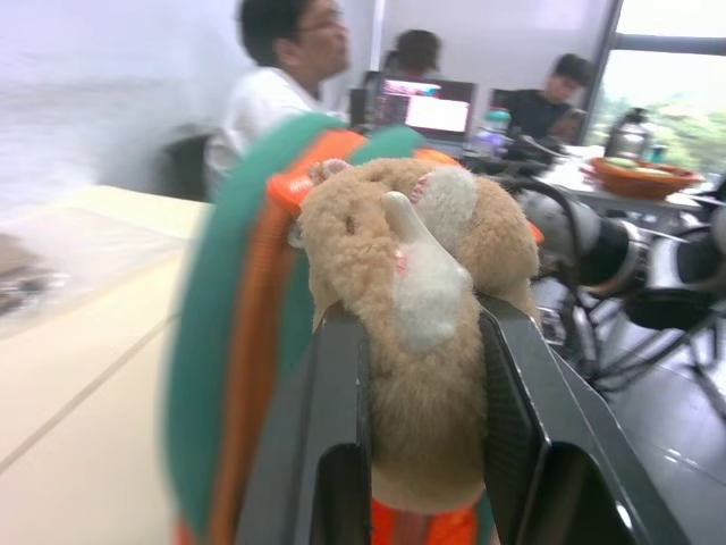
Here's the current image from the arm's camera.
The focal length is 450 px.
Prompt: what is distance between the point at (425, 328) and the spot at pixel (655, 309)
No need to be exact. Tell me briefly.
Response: Approximately 14 inches.

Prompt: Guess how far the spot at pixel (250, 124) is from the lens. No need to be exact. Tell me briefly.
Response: 38 inches, roughly.

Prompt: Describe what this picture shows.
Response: A gripper with dark jaws holds a tan and white plush toy in front of a green and orange object, with people, a laptop and other equipment in an office-like room behind.

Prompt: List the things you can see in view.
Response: A tan and white plush toy, dark gripper jaws, a green and orange object, a pale table, a laptop, people, bottles, an orange-brown basket, robotic equipment and a window.

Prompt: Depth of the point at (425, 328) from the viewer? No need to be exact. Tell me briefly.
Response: The depth is 3 inches.

